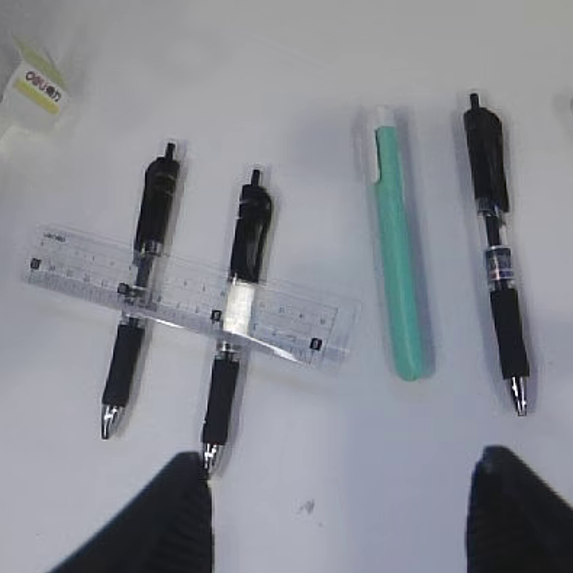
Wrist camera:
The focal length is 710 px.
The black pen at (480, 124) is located 24 cm from the end effector's fingertips.
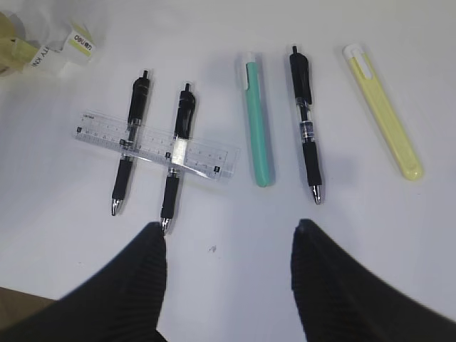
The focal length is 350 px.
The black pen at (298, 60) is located 24 cm from the end effector's fingertips.
